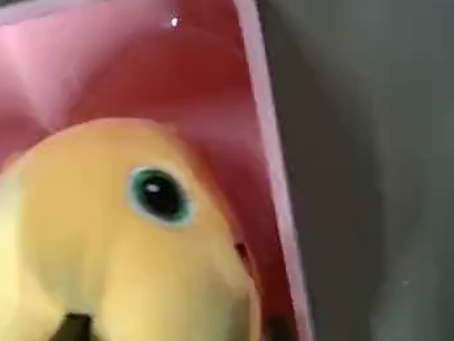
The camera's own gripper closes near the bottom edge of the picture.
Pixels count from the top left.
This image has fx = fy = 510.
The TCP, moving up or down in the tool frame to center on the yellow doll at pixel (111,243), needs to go 35 millimeters up.
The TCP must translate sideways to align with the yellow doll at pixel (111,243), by 16 millimeters left.
